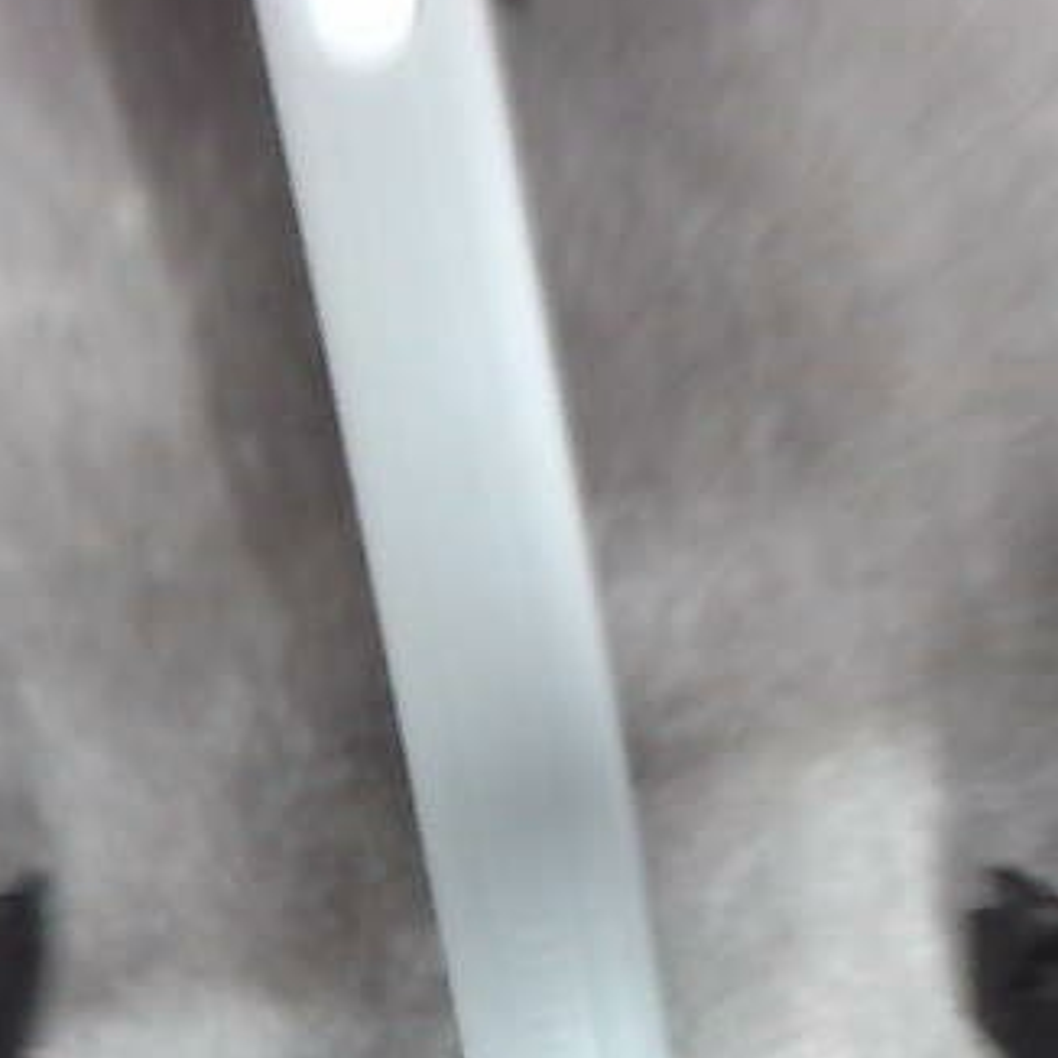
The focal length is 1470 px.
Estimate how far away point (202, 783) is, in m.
0.140
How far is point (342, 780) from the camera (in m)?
0.140
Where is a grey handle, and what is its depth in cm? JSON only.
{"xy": [472, 592], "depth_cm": 12.7}
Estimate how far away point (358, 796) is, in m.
0.140
